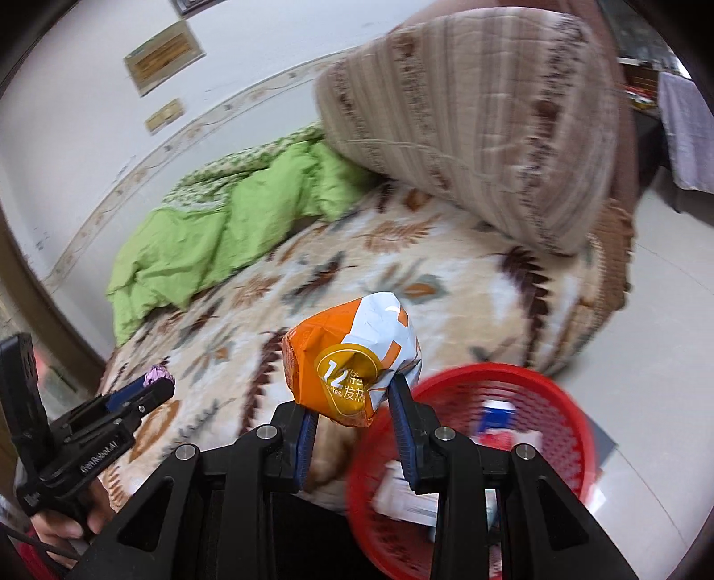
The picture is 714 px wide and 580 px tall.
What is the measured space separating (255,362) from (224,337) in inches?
6.27

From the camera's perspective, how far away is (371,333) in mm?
105

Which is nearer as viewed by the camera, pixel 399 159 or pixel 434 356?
pixel 434 356

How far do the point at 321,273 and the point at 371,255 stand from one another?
105 mm

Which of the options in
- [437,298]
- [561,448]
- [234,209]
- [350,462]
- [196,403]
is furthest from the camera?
[234,209]

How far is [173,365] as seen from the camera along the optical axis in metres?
0.528

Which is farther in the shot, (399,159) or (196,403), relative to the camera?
(399,159)

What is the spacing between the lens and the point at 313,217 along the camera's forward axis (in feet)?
2.749

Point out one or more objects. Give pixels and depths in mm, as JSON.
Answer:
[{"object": "orange snack bag", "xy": [353, 357], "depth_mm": 98}, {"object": "red basket", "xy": [554, 393], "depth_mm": 180}, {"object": "striped cushion", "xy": [469, 125], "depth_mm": 272}]

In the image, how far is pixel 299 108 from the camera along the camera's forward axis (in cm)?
90.6

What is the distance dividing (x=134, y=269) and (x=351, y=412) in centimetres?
95.4

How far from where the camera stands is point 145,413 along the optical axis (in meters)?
0.144

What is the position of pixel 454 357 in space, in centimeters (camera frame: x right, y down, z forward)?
(11.1, 5.4, 27.8)

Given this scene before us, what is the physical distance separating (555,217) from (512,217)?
0.232ft

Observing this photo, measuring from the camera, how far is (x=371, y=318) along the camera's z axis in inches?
4.35

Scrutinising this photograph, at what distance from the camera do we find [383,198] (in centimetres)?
70.8

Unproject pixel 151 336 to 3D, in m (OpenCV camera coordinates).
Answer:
(-0.665, 0.095, 0.725)

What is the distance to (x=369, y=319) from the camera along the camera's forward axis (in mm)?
110
